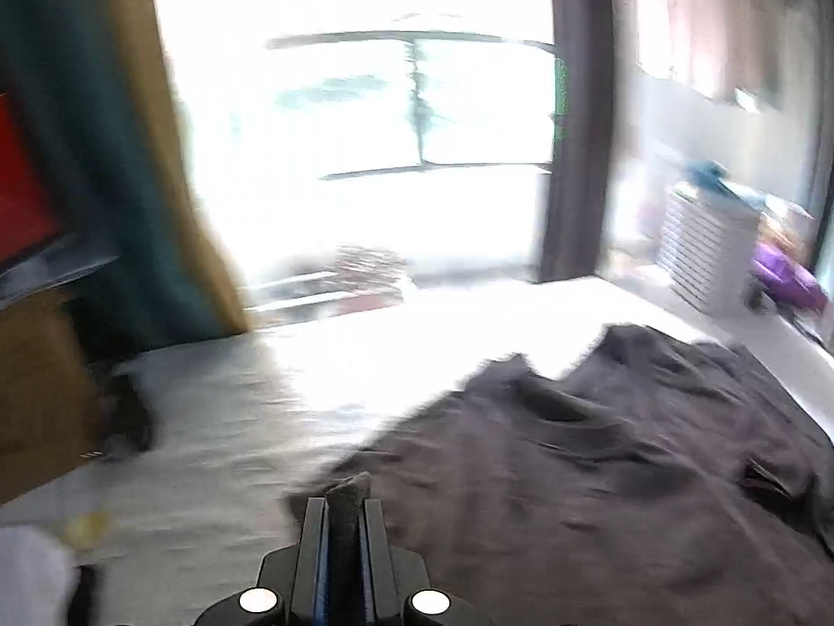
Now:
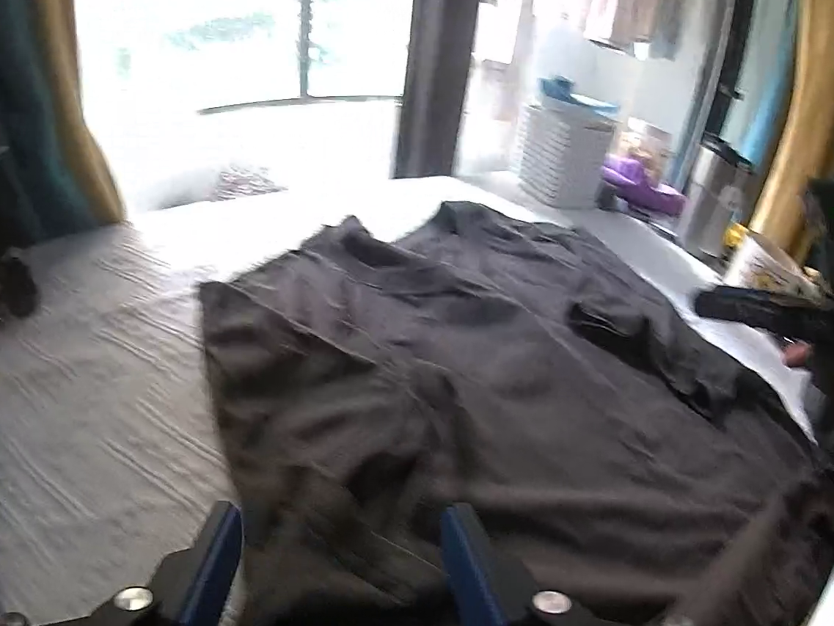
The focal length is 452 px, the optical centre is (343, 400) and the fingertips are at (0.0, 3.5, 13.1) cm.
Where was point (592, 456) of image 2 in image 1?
out of view
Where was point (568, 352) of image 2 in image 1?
[739, 525]
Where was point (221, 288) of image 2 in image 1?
[377, 445]
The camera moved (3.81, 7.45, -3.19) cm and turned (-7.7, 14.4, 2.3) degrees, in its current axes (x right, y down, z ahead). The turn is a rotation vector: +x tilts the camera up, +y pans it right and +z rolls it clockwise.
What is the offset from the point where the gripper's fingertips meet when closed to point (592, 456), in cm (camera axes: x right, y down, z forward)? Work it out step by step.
Match in image 1: out of view, so can't triangulate
Depth ≈ 24.5 cm
Right of the camera ≈ 15.2 cm
Down from the camera ≈ 3.4 cm
Offset = (right, down, depth) - fingertips = (15.2, 3.4, 24.5) - (0.0, 3.5, 13.1) = (15.2, -0.1, 11.4) cm
If I closed now, would that point be between the fingertips? no
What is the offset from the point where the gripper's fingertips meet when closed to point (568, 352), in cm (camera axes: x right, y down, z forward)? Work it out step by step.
Match in image 1: (739, 525)
Lens distortion: too large to triangulate
Depth ≈ 30.4 cm
Right of the camera ≈ 16.6 cm
Down from the camera ≈ -3.5 cm
Offset = (right, down, depth) - fingertips = (16.6, -3.5, 30.4) - (0.0, 3.5, 13.1) = (16.6, -7.0, 17.3) cm
If I closed now, would that point be between the fingertips? no
